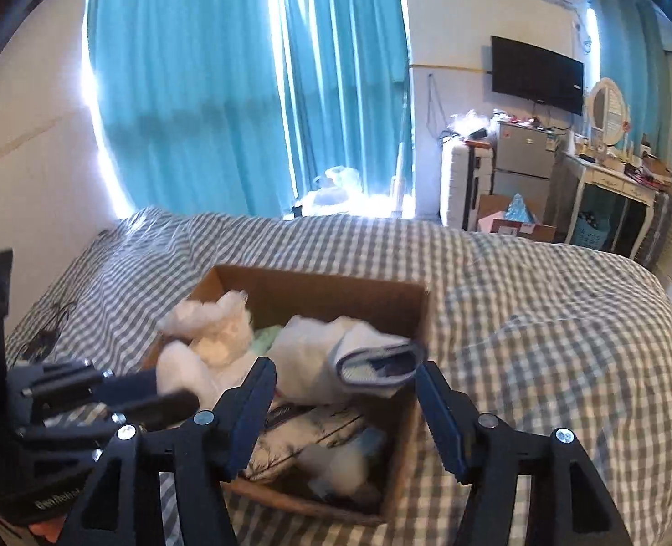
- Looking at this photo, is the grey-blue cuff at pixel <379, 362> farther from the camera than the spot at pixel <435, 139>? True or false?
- False.
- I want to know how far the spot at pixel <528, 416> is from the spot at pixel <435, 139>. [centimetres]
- 199.3 cm.
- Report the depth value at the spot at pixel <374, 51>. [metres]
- 1.559 m.
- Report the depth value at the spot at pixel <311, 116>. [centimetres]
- 197.5 cm.
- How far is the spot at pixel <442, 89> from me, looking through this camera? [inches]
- 60.4 in.
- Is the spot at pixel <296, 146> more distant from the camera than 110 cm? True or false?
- True.
